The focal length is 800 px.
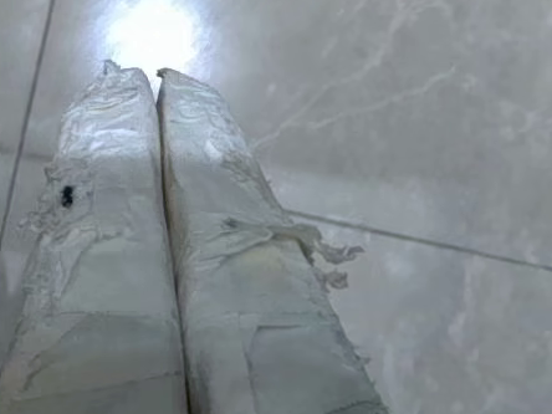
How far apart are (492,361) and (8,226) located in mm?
465

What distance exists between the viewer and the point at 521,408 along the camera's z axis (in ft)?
2.711

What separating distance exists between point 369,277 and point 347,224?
2.11 inches

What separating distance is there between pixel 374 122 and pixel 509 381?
270 millimetres

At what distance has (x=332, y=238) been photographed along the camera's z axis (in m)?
0.771

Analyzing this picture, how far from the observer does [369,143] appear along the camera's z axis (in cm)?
77.0

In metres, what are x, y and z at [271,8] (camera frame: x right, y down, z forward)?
(-0.006, -0.183, 0.740)

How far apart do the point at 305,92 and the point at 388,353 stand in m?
0.254

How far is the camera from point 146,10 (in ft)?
2.357

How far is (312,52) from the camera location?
29.62 inches

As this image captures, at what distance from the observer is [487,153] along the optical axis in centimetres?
79.4

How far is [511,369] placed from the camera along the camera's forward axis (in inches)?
32.26

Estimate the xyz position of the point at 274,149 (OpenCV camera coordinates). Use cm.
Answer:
(-0.5, -5.4, 75.5)

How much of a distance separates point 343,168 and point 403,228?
78mm

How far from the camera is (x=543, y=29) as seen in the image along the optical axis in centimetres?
79.7

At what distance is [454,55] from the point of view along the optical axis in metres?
0.781

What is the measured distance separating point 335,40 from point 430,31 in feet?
0.289

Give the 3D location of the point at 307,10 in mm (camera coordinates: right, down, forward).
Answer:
(26, -181, 748)
